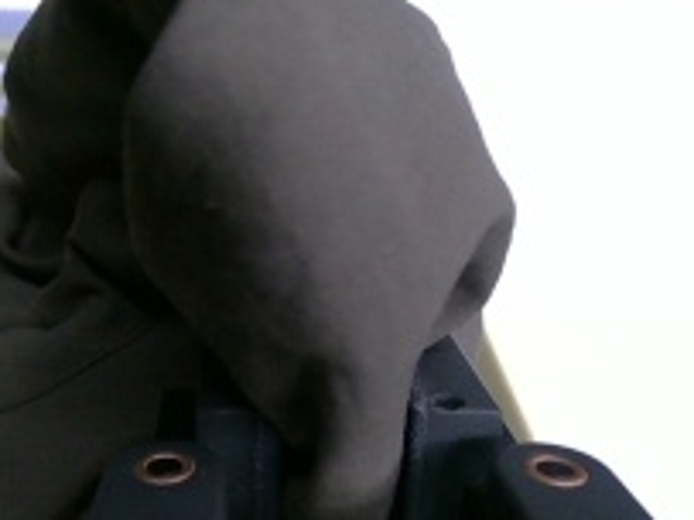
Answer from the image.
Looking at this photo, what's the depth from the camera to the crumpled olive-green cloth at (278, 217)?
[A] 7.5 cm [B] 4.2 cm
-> A
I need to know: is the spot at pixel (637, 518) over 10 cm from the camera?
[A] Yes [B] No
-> B
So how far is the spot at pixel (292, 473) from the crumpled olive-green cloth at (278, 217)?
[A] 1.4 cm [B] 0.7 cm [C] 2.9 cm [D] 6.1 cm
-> C
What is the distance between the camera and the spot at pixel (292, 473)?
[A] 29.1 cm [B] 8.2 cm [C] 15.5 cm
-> B
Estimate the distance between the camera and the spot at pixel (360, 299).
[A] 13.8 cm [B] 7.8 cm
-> B
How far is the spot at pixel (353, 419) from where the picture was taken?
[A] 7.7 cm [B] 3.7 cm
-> A
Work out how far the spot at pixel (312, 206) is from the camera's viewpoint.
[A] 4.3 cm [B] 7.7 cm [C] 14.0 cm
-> B
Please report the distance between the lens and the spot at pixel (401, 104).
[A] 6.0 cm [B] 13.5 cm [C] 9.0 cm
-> C
